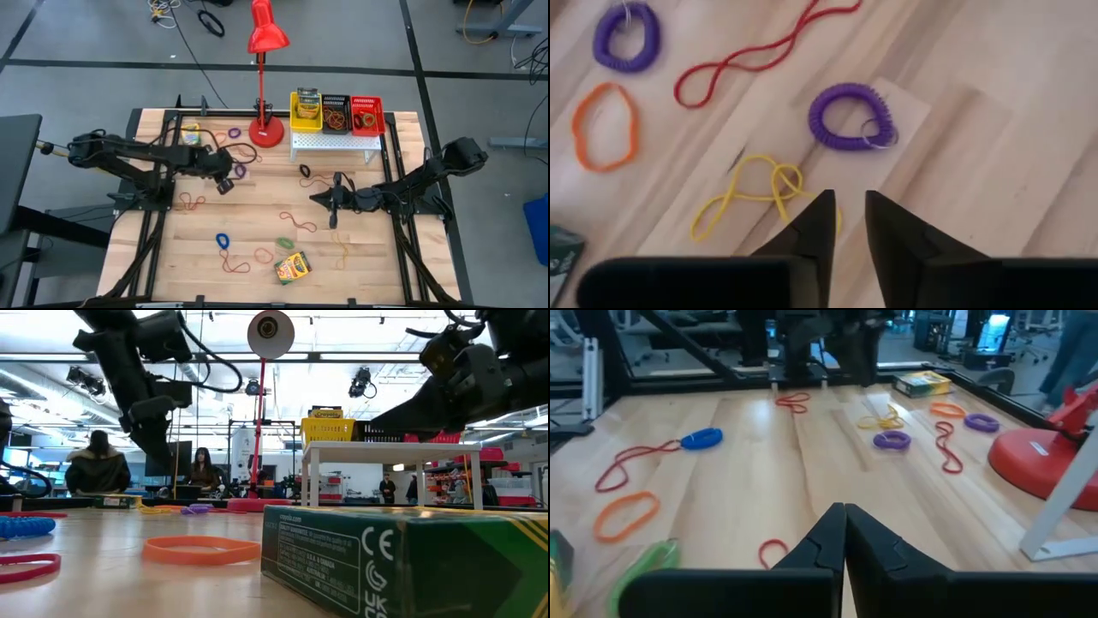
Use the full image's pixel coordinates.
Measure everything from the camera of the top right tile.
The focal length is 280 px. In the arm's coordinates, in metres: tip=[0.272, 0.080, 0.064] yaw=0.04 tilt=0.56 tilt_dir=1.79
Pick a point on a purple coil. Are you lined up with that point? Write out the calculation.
Purple coil: pixel (851, 128)
Spot straight below the gripper: (854, 208)
Gap right in the image ≈ -0.001 m
Gap up in the image ≈ 0.052 m
Image right, in the arm's axes = (cos(yaw), sin(yaw)) = (cos(0.04), sin(0.04)) = (0.999, 0.040)
Image up, in the arm's axes = (-sin(yaw), cos(yaw)) = (-0.040, 0.999)
Move = gap right · image right + gap up · image up = -0.001 · (0.999, 0.040) + 0.052 · (-0.040, 0.999) = (-0.003, 0.052) m
New position = tip + move = (0.272, 0.080) + (-0.003, 0.052) = (0.269, 0.132) m
Distance to move = √((-0.003)² + 0.052²) = 0.052 m
Lined up (within 0.02 m)? 0.052 ≥ 0.02, so no
